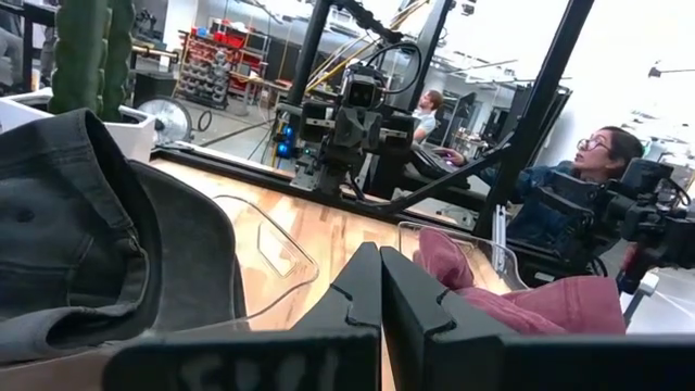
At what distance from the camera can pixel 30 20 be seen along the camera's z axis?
3.310 metres

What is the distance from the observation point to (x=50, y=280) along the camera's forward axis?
241 mm

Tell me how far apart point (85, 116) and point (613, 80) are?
357.8 cm

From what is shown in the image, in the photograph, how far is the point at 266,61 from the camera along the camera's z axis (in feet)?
12.853

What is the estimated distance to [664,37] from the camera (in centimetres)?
261.4

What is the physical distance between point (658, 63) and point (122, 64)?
3578 millimetres

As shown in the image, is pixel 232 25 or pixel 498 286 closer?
pixel 498 286

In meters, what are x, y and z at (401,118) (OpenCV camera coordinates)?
(0.084, -0.131, 0.581)

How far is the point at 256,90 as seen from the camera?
4.013 metres

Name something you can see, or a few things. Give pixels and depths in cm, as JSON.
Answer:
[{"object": "table", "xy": [348, 230], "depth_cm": 51.5}]

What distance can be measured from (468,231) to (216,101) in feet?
12.941

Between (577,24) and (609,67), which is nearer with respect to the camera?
(577,24)

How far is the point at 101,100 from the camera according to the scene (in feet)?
1.242

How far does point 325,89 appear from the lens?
59.9 centimetres

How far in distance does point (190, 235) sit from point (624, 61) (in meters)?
3.552

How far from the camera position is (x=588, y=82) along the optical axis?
2901 millimetres

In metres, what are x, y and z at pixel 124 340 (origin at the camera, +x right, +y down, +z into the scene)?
(-0.150, 0.094, 0.230)
